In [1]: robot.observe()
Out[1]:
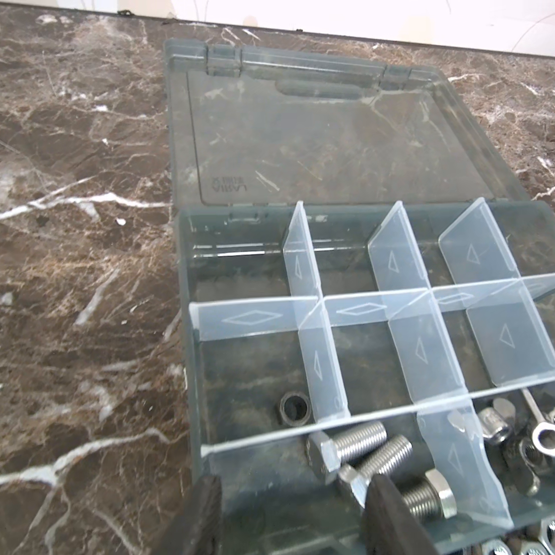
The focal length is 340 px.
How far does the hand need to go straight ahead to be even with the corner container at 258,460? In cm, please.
8.3

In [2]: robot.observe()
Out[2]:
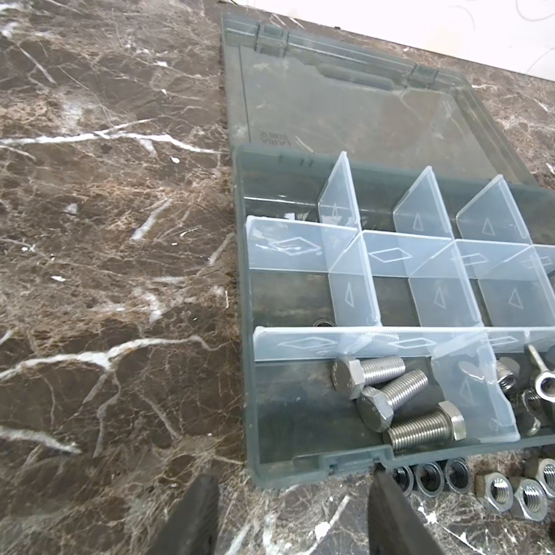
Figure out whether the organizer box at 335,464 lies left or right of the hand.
right

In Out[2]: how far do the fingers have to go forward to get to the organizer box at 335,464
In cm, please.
5.5

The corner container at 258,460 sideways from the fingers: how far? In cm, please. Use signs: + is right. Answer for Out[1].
-2.0

